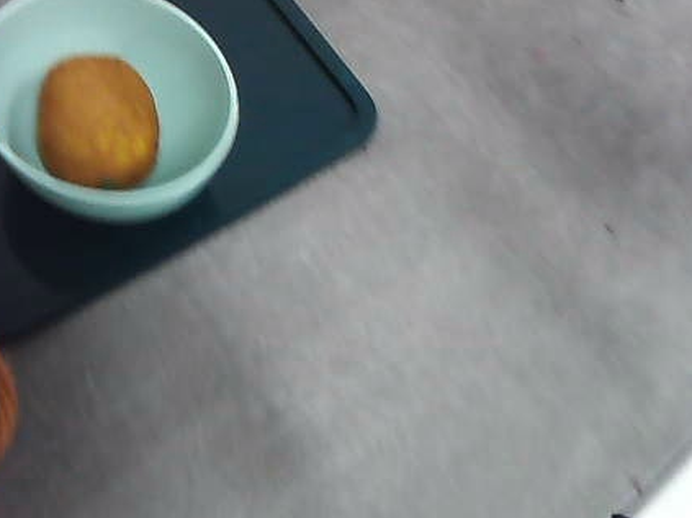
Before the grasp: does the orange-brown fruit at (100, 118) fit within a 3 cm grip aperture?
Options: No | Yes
No
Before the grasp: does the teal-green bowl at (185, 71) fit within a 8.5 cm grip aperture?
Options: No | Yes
No
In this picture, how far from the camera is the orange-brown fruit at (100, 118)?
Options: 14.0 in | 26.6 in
14.0 in
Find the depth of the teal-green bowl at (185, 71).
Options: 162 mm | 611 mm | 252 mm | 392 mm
392 mm
